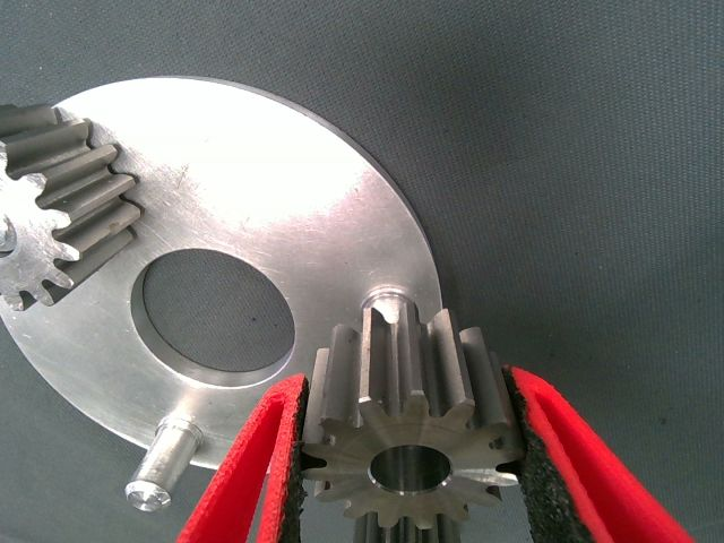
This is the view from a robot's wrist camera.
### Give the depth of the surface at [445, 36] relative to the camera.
9.9cm

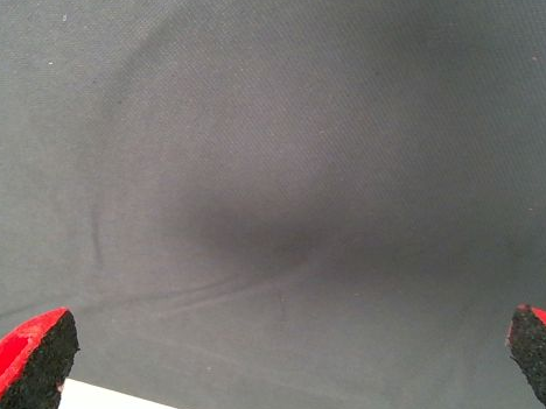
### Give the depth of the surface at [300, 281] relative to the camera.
18.2cm

